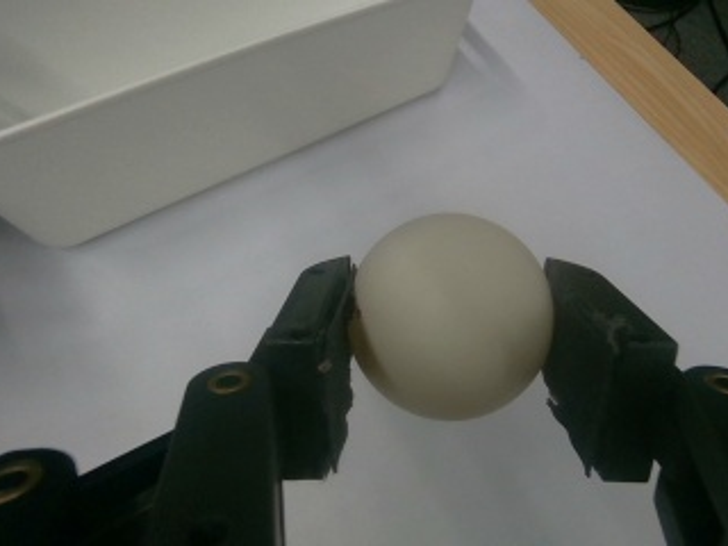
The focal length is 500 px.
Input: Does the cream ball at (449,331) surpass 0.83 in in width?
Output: Yes.
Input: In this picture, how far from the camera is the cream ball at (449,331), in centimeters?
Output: I'd estimate 8.7 cm.
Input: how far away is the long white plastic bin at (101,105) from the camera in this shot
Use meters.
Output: Roughly 0.193 m.
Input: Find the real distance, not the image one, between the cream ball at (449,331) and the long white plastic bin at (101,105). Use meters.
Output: Roughly 0.181 m in a straight line.
